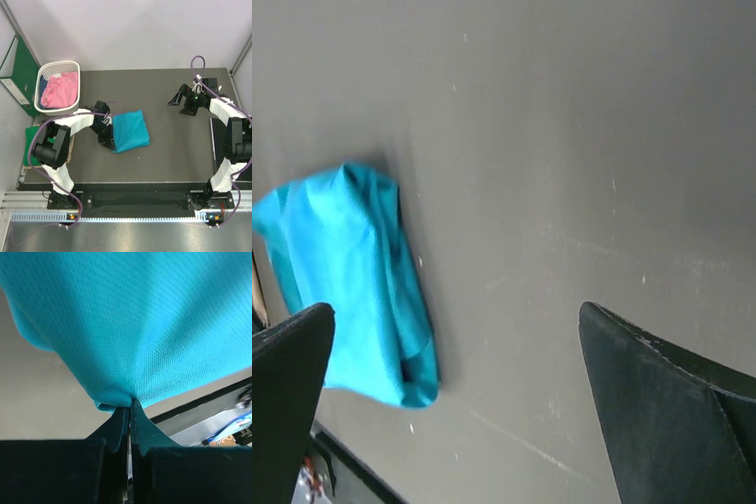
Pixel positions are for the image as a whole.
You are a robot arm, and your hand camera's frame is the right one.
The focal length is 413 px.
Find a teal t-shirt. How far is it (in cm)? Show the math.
Location: (345, 279)
Opposite edges: (312, 176), (389, 405)
Apparent size = √((389 − 312)² + (405 − 176)²) = 242 px
Real size ≈ 19.1 cm
Distance from the camera = focal length × real size / apparent size = 413 × 19.1 / 242 = 32.6 cm
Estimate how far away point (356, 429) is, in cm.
49.8
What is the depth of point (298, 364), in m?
0.12
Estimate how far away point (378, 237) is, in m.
0.29
